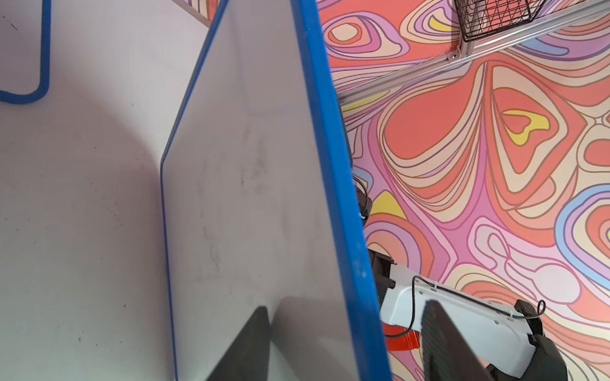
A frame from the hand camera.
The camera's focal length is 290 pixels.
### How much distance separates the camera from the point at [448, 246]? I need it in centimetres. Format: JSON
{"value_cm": 73.9}

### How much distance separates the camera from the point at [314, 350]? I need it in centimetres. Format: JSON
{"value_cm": 8.1}

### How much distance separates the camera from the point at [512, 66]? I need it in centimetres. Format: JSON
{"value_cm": 68.4}

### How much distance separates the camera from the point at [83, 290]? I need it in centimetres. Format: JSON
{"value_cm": 25.1}

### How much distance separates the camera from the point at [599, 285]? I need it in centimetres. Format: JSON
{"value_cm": 59.8}

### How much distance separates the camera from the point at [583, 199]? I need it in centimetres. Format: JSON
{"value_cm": 61.2}

